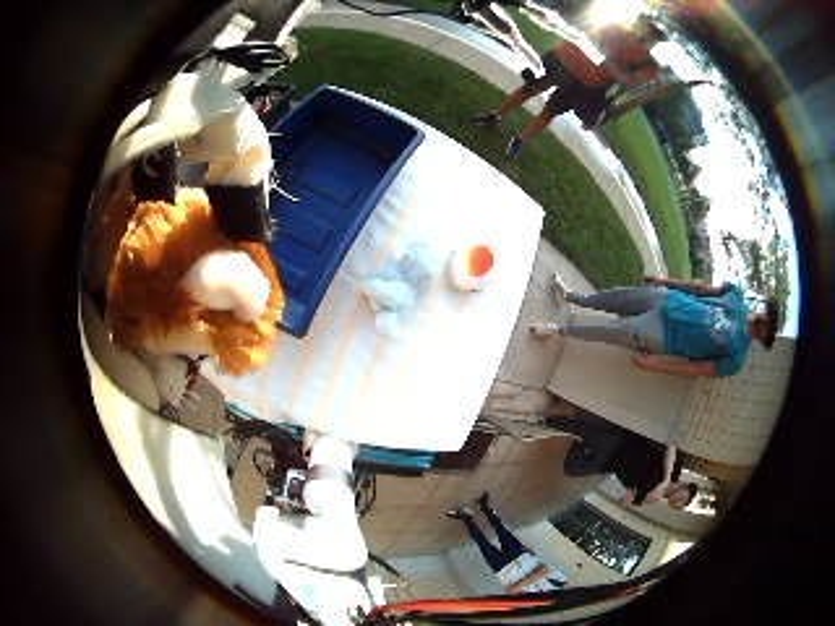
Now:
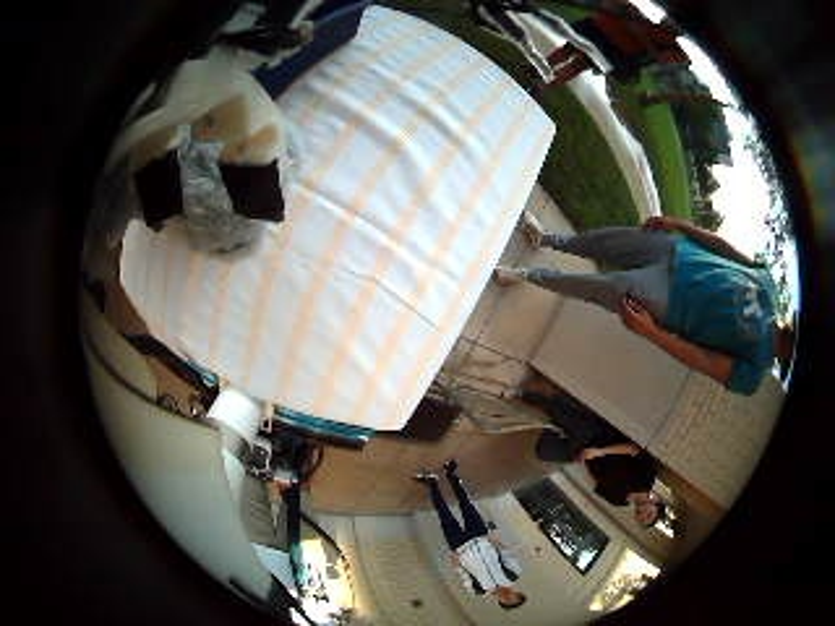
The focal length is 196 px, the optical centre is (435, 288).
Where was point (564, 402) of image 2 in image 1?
[586, 420]
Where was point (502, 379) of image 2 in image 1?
[523, 409]
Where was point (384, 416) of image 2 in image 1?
[449, 438]
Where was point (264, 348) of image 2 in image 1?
[367, 402]
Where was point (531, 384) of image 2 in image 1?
[551, 410]
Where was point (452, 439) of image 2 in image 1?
[483, 472]
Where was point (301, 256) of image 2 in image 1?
[397, 339]
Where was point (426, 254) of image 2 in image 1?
[471, 326]
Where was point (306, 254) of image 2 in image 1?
[400, 337]
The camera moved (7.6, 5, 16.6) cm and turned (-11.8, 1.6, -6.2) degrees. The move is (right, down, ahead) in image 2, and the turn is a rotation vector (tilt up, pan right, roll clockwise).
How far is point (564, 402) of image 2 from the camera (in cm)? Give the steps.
Same point in image 1: (586, 420)
Lens distortion: too large to triangulate
Depth by eye ≈ 119.7 cm
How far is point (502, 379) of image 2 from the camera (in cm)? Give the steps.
Same point in image 1: (523, 409)
Lens distortion: too large to triangulate
Depth by eye ≈ 148.8 cm
